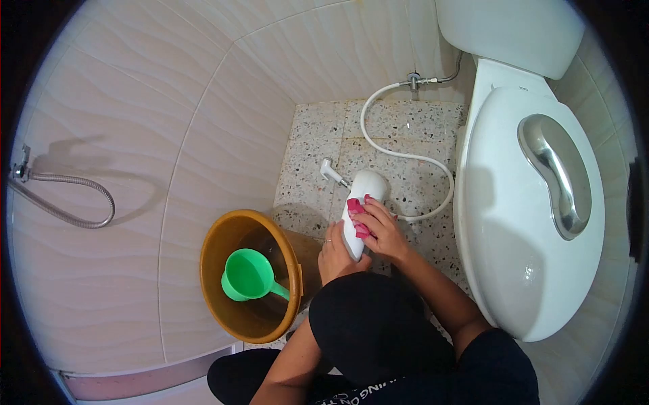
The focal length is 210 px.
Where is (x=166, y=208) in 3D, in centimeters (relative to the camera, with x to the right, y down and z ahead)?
(-41.5, -0.5, 42.4)

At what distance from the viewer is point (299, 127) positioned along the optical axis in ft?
2.839

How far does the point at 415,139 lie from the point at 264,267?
65.8 cm

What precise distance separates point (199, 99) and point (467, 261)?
28.44 inches

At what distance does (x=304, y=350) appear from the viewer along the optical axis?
0.307 meters

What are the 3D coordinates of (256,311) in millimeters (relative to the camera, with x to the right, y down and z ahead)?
(-207, 301, 540)

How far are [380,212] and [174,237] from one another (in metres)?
0.527

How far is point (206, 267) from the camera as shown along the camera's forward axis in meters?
0.533

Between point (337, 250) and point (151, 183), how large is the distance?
0.487 meters

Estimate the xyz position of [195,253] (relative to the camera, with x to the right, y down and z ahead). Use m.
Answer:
(-0.379, 0.127, 0.510)

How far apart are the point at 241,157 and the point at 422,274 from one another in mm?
650

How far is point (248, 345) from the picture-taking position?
806 mm

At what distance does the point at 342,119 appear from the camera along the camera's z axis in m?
0.799

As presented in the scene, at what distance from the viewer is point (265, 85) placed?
0.691 metres

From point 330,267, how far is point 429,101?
71.3 centimetres

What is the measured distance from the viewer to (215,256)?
54.3 cm

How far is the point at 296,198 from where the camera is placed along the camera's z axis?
0.821m

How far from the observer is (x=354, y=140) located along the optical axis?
0.766m
